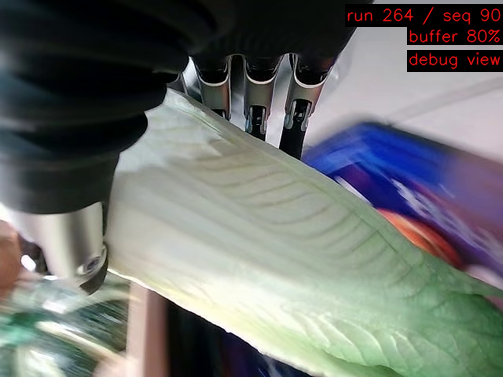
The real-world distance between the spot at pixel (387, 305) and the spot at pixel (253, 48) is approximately 12.0 cm.
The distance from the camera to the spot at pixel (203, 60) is 9.9 cm.
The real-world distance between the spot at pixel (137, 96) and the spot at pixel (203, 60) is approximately 5.3 cm.
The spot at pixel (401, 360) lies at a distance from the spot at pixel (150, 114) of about 16.6 cm.
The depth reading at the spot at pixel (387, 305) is 11.6 cm.
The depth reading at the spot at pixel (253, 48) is 7.1 cm.
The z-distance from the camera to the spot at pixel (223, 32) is 6.0 cm.
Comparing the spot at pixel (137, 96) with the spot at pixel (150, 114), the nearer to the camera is the spot at pixel (137, 96).
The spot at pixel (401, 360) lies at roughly 11.7 cm from the camera.
